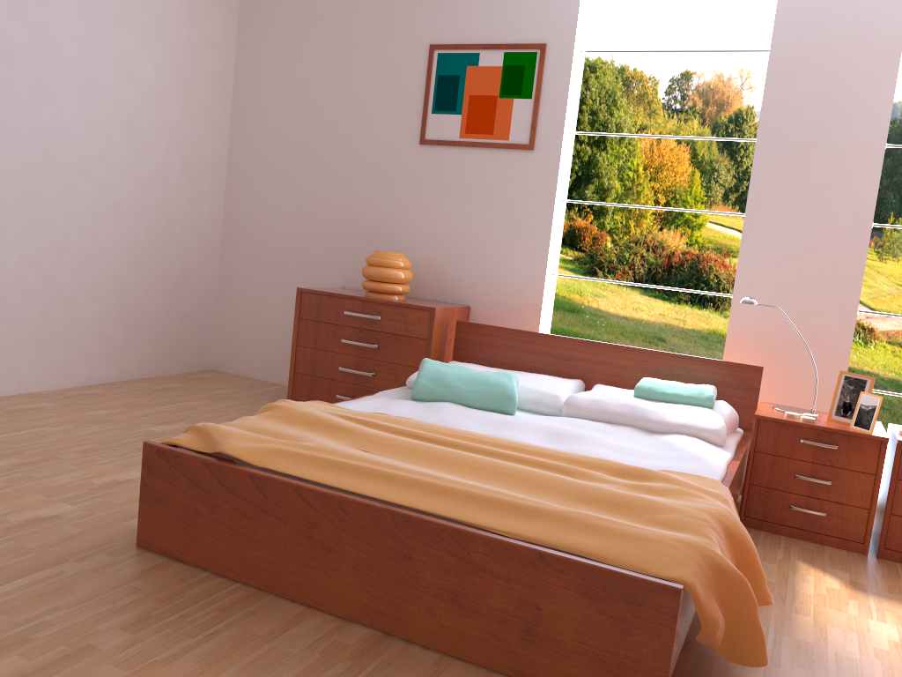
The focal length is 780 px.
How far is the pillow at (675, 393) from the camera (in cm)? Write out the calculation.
Edge pixels: (635, 386), (715, 397)
Physical span ≈ 33.4 cm
Span in the image = sqrt((715 - 635)^2 + (397 - 386)^2) = 81 px
Distance from the camera = focal length * physical span / span in the image = 780 * 33.4 / 81 = 321.6 cm
